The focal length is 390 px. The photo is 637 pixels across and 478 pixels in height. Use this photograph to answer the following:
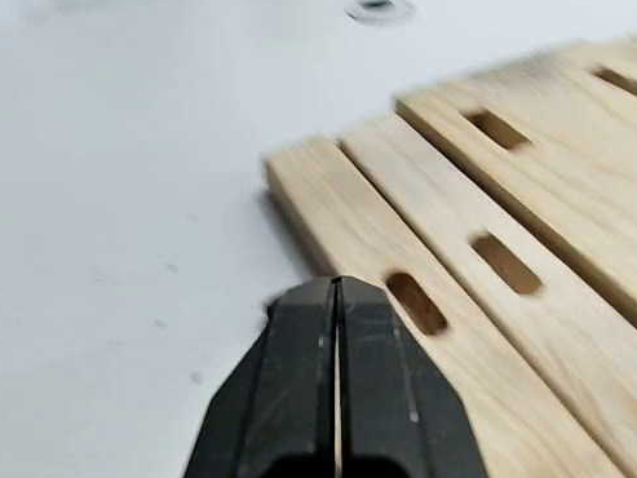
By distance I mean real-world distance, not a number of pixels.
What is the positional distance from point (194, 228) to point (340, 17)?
25.8 centimetres

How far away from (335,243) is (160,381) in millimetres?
79

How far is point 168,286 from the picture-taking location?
16.4 cm

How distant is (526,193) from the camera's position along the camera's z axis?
0.501 ft

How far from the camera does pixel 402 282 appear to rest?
13.7cm

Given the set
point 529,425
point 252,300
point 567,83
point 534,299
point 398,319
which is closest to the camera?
point 398,319

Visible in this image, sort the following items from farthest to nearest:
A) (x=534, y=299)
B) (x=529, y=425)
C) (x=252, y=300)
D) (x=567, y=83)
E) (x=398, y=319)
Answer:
(x=567, y=83) > (x=252, y=300) > (x=534, y=299) > (x=529, y=425) > (x=398, y=319)

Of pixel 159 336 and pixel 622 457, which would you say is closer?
pixel 622 457

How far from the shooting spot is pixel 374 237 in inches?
5.80

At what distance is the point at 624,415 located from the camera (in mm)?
98

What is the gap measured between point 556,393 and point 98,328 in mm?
158

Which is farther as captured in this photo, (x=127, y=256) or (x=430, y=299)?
(x=127, y=256)

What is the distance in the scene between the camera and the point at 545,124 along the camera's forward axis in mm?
182

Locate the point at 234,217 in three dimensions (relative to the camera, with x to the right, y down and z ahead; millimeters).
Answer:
(-40, -10, 188)

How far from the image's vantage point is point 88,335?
0.151 m

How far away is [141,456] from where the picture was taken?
0.392ft

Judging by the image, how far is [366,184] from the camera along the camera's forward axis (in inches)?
6.63

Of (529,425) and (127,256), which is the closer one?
(529,425)

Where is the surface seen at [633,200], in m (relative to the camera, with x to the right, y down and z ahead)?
(0.120, -0.014, 0.146)

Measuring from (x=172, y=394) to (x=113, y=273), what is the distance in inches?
2.61

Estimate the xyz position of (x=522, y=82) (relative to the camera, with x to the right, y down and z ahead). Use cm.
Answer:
(10.8, -8.3, 21.0)

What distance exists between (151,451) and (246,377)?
8.1cm

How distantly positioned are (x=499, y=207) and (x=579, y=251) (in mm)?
32
